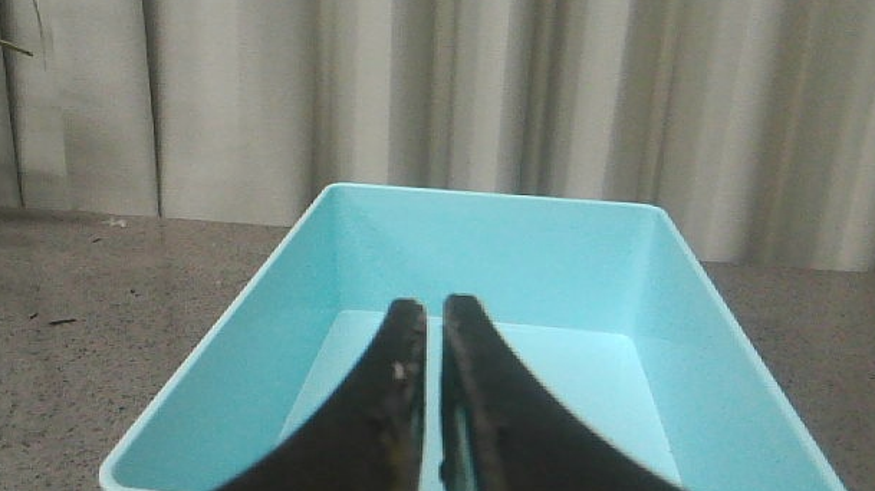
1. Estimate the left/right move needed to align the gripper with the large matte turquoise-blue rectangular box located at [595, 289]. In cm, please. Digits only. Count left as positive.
-12.5
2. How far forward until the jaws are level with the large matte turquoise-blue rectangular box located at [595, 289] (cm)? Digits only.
36.0
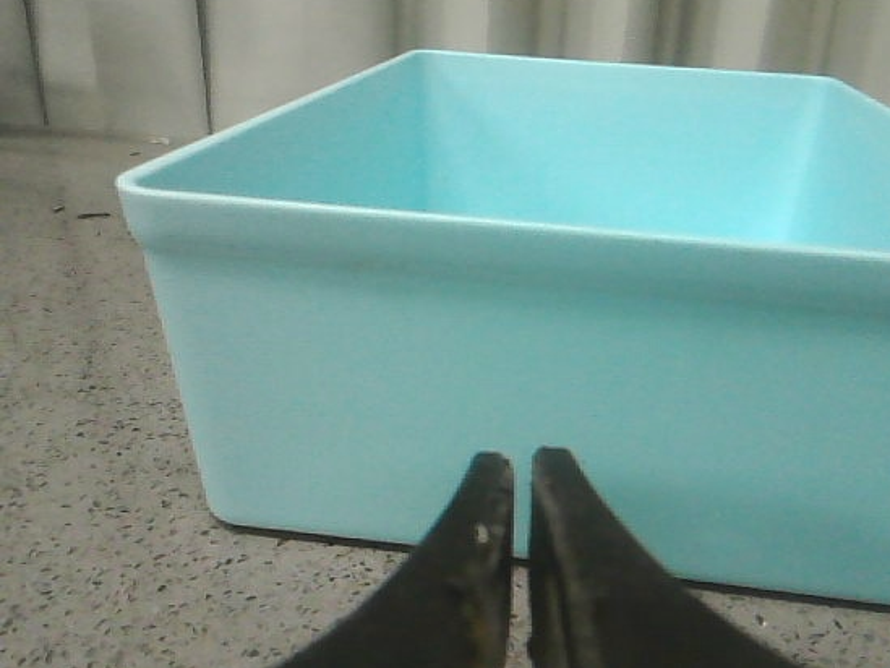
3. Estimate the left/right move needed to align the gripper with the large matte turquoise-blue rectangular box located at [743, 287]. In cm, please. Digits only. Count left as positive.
-5.1
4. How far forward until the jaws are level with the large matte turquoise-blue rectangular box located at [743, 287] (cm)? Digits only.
7.0
